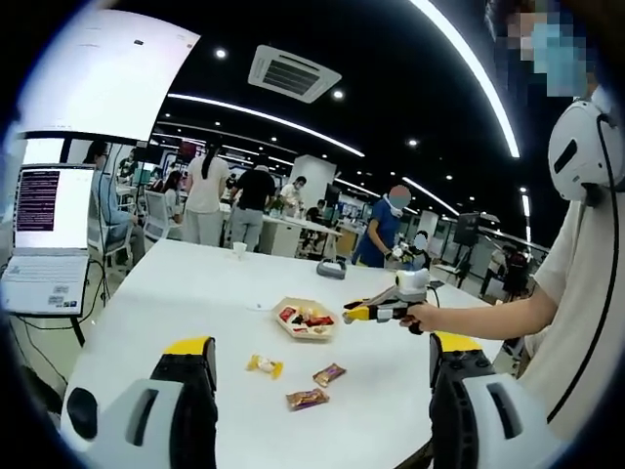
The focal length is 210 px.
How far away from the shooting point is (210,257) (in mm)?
899

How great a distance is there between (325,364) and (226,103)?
4.08 meters

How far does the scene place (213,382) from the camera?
70 millimetres

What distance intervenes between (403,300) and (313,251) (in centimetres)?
418.2

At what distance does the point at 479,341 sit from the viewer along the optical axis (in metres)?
0.66

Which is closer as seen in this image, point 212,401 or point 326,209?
point 212,401

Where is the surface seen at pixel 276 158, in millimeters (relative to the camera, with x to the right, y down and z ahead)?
(-1320, -2571, 6042)

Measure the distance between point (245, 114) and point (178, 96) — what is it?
1768mm

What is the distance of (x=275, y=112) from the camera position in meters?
3.41

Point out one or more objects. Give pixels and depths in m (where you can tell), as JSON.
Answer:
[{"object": "laptop", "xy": [49, 239]}, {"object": "dark gadget", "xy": [330, 267], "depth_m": 1.154}, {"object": "yellow candy", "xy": [263, 365], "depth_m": 0.372}, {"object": "white tabletop", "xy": [186, 292], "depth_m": 0.550}, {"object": "paper cup", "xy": [239, 249], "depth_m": 0.987}, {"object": "tan tray", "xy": [307, 318], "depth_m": 0.619}]

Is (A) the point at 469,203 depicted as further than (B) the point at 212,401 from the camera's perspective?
Yes

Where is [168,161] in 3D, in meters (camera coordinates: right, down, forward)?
(-4.722, -2.480, 4.864)

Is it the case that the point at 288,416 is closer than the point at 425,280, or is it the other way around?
the point at 288,416

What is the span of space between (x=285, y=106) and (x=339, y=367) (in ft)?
13.05

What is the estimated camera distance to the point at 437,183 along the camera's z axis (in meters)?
4.73

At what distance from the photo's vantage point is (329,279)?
1083 millimetres

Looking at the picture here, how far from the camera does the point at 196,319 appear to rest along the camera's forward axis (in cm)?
45.3

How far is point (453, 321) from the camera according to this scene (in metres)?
0.36
